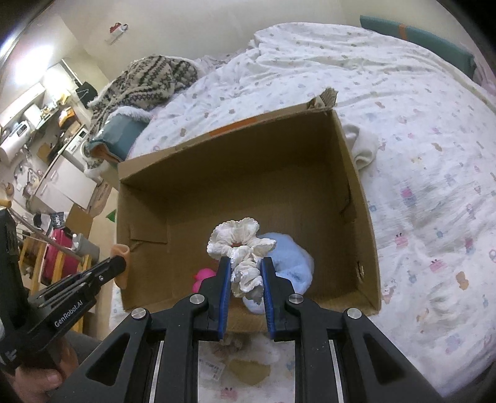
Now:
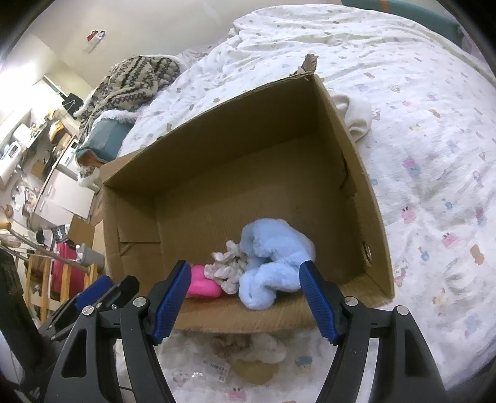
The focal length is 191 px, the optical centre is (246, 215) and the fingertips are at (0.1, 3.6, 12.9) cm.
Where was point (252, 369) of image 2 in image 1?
[247, 370]
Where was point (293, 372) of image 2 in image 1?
[284, 374]
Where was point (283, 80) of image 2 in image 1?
[304, 111]
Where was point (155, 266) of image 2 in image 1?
[162, 266]
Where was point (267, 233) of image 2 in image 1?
[274, 246]
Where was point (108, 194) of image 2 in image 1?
[123, 191]
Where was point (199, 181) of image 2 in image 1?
[212, 190]
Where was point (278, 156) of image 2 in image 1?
[289, 176]
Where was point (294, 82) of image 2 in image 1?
[314, 114]
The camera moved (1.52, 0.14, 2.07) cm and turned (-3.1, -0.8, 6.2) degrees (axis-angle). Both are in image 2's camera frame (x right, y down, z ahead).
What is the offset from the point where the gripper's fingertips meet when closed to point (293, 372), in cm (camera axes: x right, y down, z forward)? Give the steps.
Same point in image 1: (284, 374)
Lens distortion: too large to triangulate
Estimated depth ≈ 15.0 cm
Right of the camera ≈ 5.1 cm
Down from the camera ≈ 17.0 cm
Offset = (right, down, depth) - fingertips = (5.1, 17.0, 15.0) - (0.1, 3.6, 12.9) = (5.0, 13.4, 2.1) cm
Would the fingertips close on that exact spot? no
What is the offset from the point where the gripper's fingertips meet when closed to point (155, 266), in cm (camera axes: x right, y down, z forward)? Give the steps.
Same point in image 1: (162, 266)
Lens distortion: too large to triangulate
Estimated depth ≈ 26.2 cm
Right of the camera ≈ -14.1 cm
Down from the camera ≈ 7.9 cm
Offset = (right, down, depth) - fingertips = (-14.1, 7.9, 26.2) - (0.1, 3.6, 12.9) = (-14.2, 4.3, 13.3) cm
Would the fingertips close on that exact spot? no
